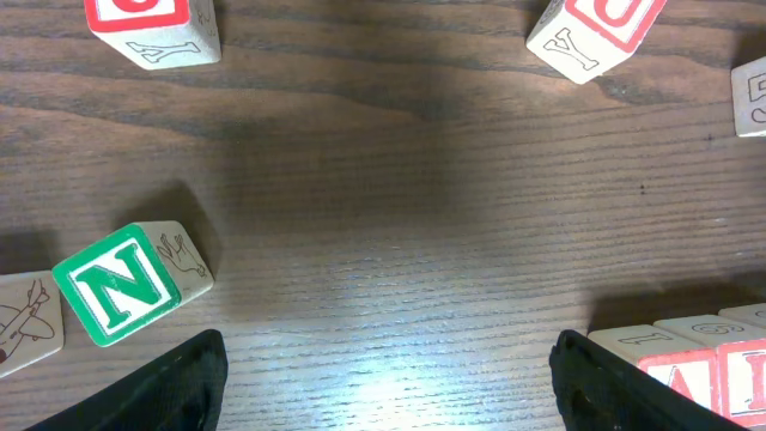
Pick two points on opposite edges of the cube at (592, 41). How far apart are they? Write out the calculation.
Real size: about 3.9 cm
Opposite edges: (527, 41), (640, 41)
Apparent size = 640 - 527 = 113 px
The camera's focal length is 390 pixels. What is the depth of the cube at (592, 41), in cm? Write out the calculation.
Distance from the camera = focal length * real size / apparent size = 390 * 3.9 / 113 = 13.5 cm
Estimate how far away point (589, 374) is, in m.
0.07
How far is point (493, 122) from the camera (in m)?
0.16
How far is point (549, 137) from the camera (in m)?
0.16
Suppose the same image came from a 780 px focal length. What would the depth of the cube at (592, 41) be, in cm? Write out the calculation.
Distance from the camera = focal length * real size / apparent size = 780 * 3.9 / 113 = 26.9 cm
